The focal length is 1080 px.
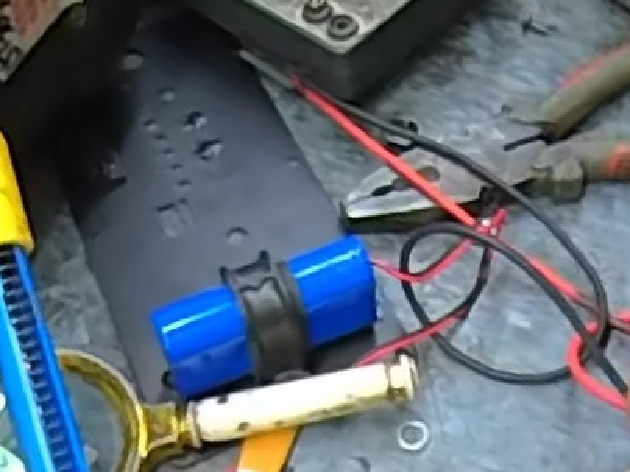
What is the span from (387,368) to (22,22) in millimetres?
158

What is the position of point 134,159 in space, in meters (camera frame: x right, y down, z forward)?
(-0.067, -0.029, 0.406)

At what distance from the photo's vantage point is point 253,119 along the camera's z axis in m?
0.41

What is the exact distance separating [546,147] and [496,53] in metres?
0.06

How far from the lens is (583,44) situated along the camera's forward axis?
1.400 ft

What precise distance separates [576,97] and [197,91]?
14.6cm

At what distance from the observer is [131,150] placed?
1.344 ft

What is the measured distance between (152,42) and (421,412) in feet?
0.64

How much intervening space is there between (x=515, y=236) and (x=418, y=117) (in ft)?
0.21

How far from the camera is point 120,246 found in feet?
1.26

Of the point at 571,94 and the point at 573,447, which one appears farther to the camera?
the point at 571,94

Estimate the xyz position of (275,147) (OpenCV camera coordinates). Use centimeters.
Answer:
(-1.5, -3.3, 40.5)

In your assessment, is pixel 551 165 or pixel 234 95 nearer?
pixel 551 165

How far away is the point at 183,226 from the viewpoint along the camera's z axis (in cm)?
38.8

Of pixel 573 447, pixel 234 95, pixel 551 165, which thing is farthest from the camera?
pixel 234 95

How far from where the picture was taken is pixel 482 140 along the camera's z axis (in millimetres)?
384

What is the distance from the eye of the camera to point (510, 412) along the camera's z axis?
1.108ft

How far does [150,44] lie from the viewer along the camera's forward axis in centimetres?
44.1

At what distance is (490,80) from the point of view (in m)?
0.42

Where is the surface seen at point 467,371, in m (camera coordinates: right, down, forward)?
(0.049, 0.044, 0.346)

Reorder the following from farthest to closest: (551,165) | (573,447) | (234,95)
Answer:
(234,95) > (551,165) > (573,447)

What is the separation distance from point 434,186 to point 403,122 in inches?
1.68
